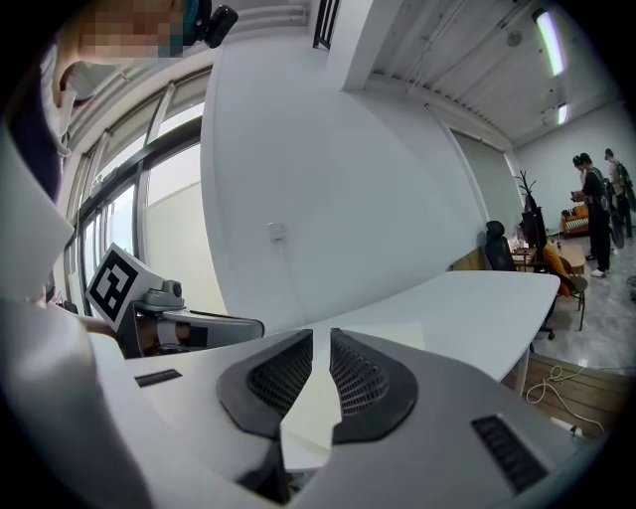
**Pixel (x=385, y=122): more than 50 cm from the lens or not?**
yes

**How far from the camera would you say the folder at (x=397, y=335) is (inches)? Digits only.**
12.3

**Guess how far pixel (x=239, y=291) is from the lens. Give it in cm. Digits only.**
69.5

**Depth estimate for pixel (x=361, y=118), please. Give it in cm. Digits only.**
89.2

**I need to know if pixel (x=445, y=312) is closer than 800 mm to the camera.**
yes

